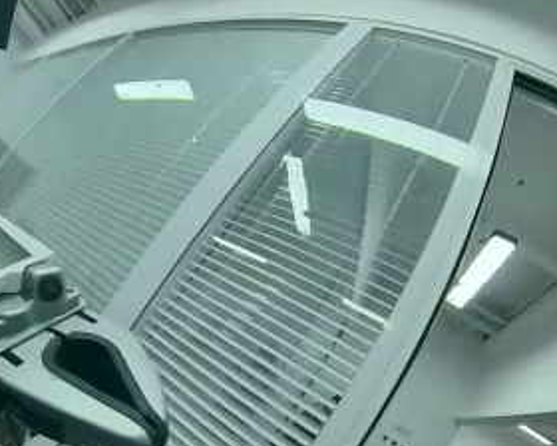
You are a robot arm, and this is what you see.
Depth-wise, of the spot at <62, 76> and the spot at <251, 327>, the nearer is the spot at <251, 327>.
The estimated distance from the spot at <34, 154> to the spot at <233, 48> is 0.979 m.
Depth-wise, of the spot at <100, 435> and the spot at <34, 154>, the nearer is the spot at <100, 435>.
In camera coordinates, the spot at <245, 138> has a depth of 0.761 m.
